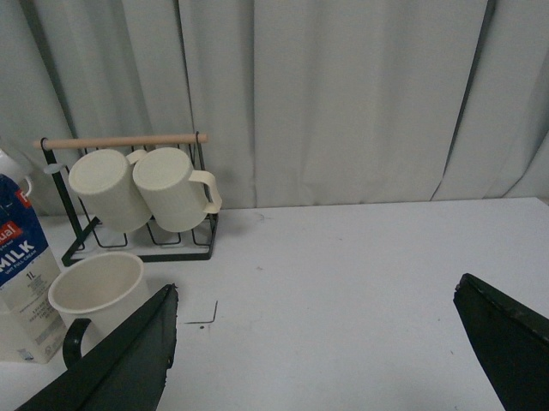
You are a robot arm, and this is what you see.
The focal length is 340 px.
The point at (286, 74) lies at roughly 0.49 m from the camera.
Of the point at (436, 378) and the point at (226, 32), the more distant from the viewpoint is the point at (226, 32).
The point at (286, 74) lies at a distance from the point at (263, 157) of about 0.14 m.
Looking through the camera, the point at (193, 152) is about 0.52 m away.
Going straight from the point at (436, 378) to the point at (193, 152) covers 0.43 m.
